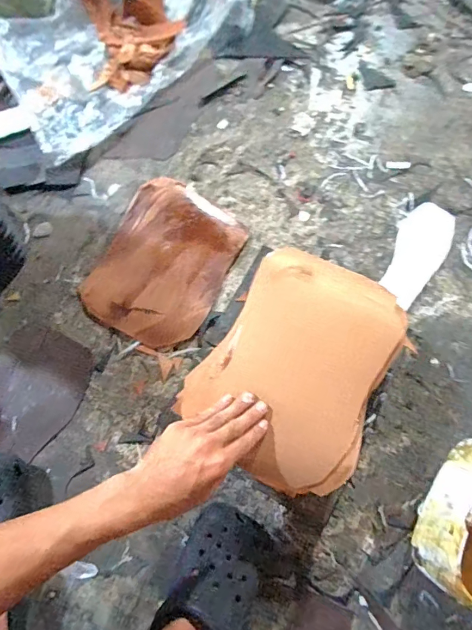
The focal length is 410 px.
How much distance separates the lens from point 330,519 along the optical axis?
1.922 feet

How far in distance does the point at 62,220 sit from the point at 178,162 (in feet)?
0.777

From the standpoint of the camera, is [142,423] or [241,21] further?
[241,21]

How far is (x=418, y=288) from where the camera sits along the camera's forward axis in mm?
677

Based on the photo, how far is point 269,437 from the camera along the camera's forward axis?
48.4 centimetres

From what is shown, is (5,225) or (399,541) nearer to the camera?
(399,541)

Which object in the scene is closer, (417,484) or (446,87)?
(417,484)

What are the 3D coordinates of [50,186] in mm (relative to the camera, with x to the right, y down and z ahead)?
(-353, -245, 761)

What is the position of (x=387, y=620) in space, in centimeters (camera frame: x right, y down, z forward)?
(19.4, 39.3, 54.6)

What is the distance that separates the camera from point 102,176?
74.7cm

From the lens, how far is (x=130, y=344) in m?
0.641

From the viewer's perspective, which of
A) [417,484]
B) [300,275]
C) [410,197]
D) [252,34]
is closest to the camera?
[300,275]

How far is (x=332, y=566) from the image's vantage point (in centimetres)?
56.8

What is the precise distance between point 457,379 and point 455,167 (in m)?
0.381

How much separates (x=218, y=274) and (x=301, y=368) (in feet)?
0.796

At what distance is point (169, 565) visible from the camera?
556mm

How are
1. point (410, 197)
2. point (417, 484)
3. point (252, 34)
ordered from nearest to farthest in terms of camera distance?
1. point (417, 484)
2. point (410, 197)
3. point (252, 34)

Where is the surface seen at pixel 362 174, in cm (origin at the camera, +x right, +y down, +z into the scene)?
(22.2, -24.9, 73.4)

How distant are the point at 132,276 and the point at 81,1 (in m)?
0.595

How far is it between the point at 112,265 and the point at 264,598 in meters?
0.527

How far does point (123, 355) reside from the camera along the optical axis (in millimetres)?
638

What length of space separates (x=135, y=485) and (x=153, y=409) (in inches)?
9.15

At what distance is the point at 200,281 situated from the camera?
67.5cm
